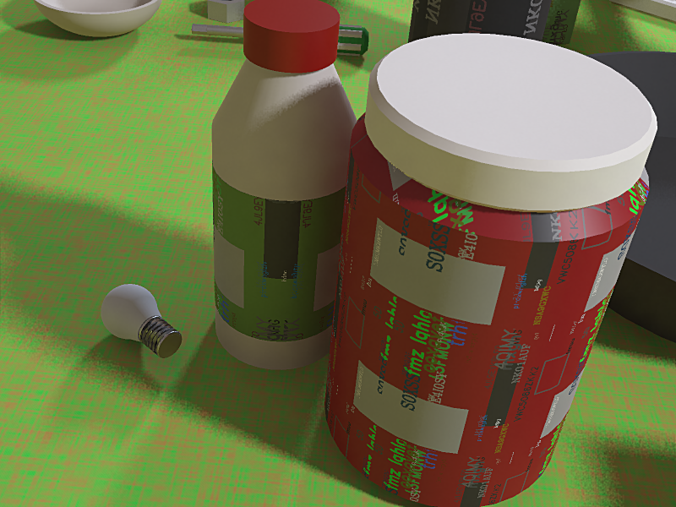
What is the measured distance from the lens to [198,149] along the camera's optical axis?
440 millimetres

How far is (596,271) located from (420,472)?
87mm

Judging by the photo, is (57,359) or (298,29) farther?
(57,359)

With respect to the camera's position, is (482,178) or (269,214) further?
(269,214)

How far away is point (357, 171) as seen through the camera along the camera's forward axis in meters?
0.223

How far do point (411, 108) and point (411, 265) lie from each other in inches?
1.59

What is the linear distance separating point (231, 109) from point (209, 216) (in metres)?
0.133

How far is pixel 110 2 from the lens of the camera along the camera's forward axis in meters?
0.575

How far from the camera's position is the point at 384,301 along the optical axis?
0.228m

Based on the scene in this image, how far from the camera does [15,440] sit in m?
0.281

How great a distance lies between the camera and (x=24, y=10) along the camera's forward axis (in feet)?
1.861

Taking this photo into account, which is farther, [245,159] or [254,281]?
[254,281]

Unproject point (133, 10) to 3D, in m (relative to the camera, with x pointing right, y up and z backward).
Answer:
(-0.129, 0.153, -0.519)

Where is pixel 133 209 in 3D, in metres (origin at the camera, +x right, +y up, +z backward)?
(-0.098, 0.021, -0.393)

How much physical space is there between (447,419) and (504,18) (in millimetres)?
300

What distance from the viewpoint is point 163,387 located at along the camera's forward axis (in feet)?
1.001

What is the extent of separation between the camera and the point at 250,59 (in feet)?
0.841

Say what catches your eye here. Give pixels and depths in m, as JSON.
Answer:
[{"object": "bowl", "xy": [98, 20], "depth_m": 0.513}, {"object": "bulb", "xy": [139, 319], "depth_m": 0.309}]
